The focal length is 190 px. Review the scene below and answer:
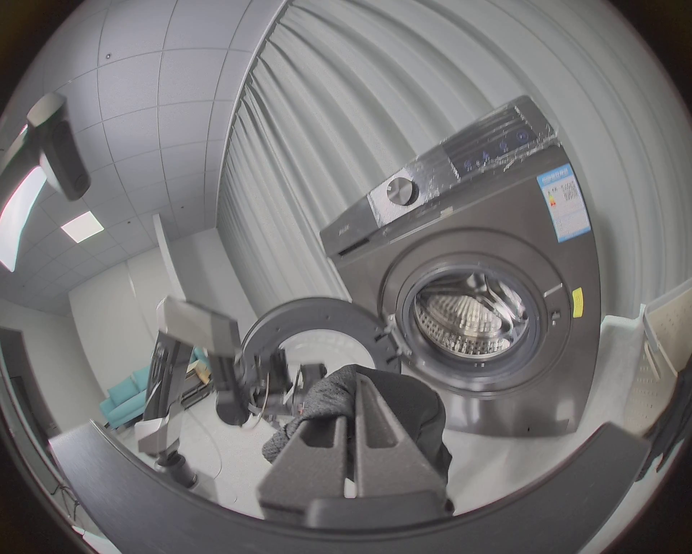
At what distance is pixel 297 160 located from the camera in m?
1.189

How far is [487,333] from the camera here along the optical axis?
1.903ft

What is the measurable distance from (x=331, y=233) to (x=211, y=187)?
10.942 feet

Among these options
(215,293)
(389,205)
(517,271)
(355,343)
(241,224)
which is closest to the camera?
(517,271)

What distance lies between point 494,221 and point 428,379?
0.465 metres

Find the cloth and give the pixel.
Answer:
(396,404)

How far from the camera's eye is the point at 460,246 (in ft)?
1.047

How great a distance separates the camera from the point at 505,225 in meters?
0.248

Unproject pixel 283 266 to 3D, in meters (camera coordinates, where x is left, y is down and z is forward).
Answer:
(0.667, -0.108, 1.924)

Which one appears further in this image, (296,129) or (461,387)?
(296,129)

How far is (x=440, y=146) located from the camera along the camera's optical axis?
268 mm

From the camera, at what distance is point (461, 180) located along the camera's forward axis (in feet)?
0.855

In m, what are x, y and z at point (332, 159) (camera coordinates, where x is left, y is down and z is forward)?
(0.086, -0.712, 1.016)

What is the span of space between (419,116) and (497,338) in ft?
3.087

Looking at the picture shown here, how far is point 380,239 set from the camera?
0.419 meters

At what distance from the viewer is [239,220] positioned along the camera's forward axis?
2.491 meters

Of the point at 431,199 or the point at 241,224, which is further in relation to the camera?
the point at 241,224

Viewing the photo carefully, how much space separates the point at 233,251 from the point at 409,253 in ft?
12.301
